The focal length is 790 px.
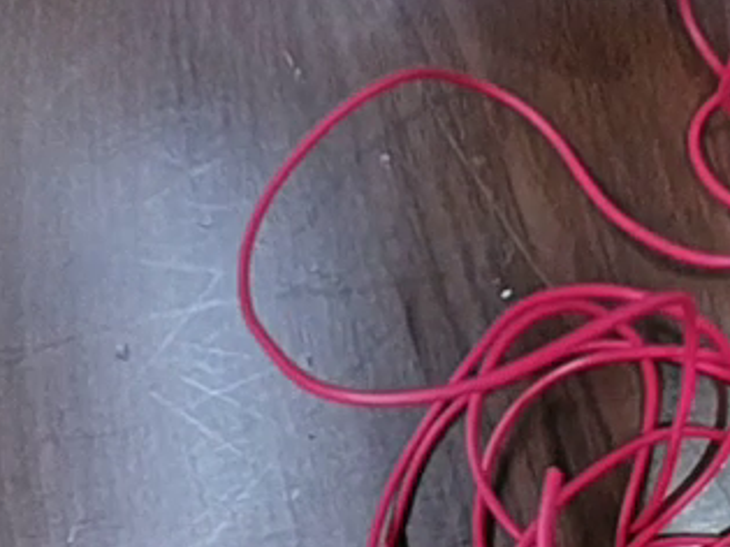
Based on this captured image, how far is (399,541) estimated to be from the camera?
0.13m

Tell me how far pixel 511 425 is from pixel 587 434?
13 mm

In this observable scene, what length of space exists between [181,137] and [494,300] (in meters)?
0.08

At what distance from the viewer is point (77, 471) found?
154 millimetres

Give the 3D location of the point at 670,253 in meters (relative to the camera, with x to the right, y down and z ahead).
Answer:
(0.048, -0.003, 0.119)

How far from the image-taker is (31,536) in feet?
0.51

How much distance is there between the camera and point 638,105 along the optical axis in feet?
0.45

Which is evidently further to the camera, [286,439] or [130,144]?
[130,144]

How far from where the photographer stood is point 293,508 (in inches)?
5.44

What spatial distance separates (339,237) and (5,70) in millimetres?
111

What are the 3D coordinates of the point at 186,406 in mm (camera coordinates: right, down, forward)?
(-35, 26, 150)

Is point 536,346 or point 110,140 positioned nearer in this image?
point 536,346

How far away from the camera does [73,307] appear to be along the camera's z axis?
0.16m

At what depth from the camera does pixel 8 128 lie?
0.18 metres

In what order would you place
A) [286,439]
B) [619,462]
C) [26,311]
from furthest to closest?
[26,311] > [286,439] > [619,462]

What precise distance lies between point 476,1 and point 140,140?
3.08 inches

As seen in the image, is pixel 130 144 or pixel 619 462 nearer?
pixel 619 462

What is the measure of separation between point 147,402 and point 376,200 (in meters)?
0.06

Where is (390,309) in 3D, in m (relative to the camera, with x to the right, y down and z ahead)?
(0.005, 0.006, 0.142)

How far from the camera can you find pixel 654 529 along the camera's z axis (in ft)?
0.38

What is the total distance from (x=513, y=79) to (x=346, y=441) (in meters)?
0.07

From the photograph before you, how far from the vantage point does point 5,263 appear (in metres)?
0.17

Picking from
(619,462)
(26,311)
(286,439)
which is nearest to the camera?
(619,462)
